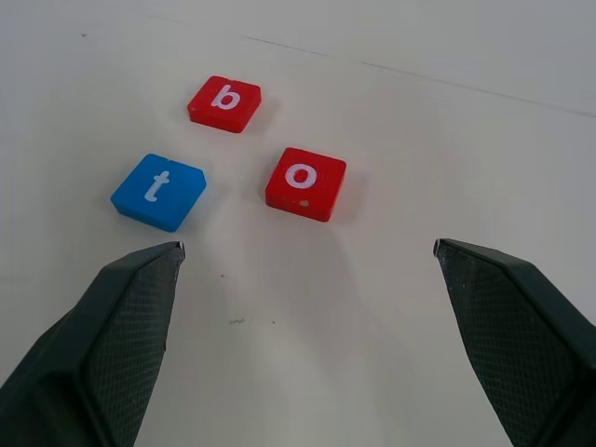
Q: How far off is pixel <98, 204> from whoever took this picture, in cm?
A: Depth: 16.5 centimetres.
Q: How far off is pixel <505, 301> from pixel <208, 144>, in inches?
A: Approximately 6.0 inches.
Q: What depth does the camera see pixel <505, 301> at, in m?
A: About 0.072 metres.
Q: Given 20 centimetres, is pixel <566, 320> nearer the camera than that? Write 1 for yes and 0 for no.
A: 1
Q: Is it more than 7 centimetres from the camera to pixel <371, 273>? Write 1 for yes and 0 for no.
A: 1
